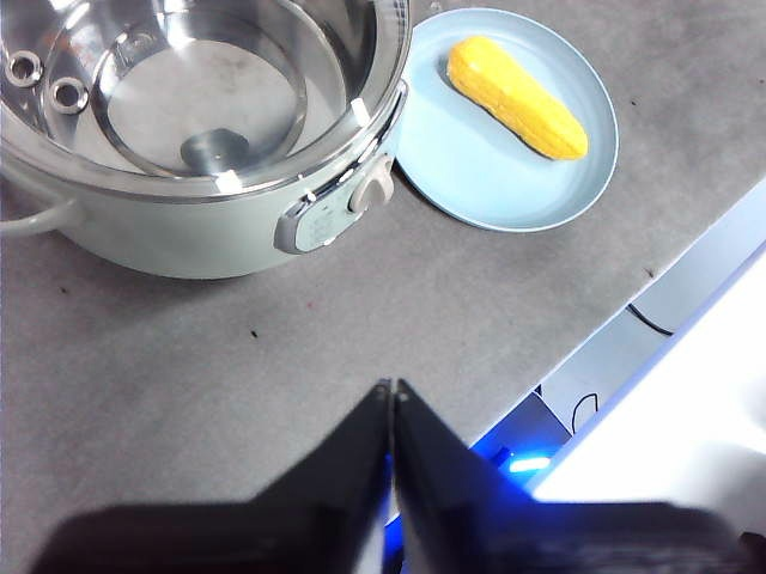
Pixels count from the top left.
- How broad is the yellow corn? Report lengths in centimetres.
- 4.1 cm
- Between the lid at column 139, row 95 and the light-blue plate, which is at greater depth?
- the light-blue plate
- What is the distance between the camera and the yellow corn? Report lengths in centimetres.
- 42.4 cm
